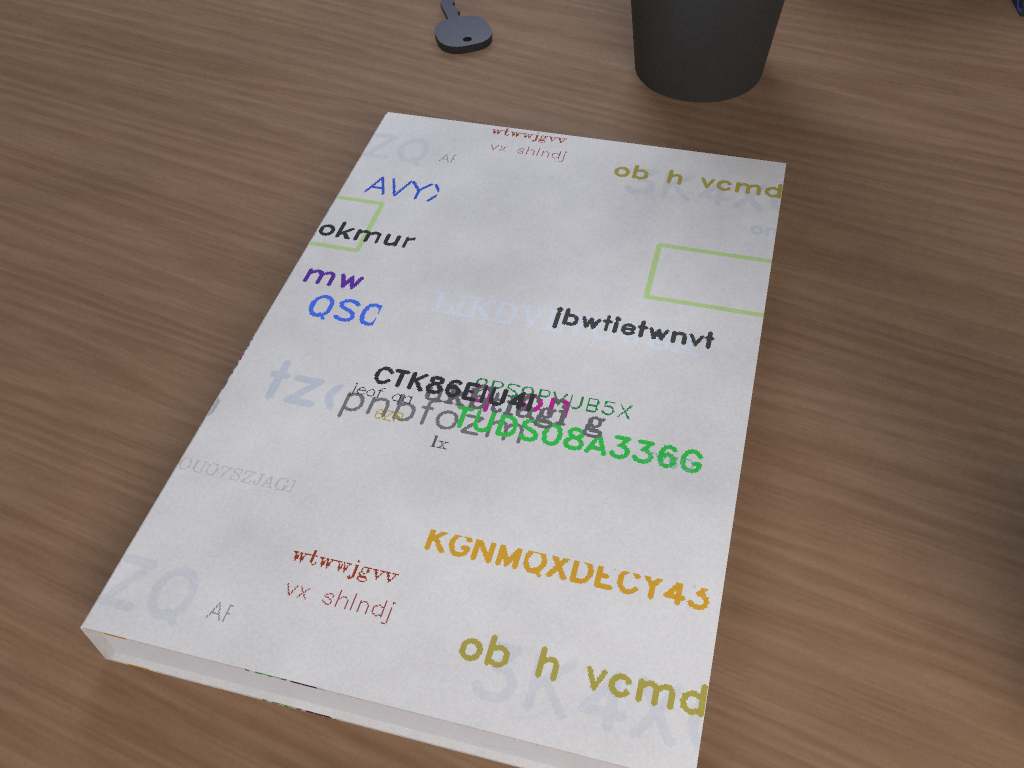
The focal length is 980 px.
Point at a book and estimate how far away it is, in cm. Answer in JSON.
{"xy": [477, 454], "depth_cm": 26.8}
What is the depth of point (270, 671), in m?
0.230
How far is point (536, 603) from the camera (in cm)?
23.8
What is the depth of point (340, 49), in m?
0.439
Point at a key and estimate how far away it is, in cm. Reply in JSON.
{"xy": [461, 31], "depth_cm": 43.8}
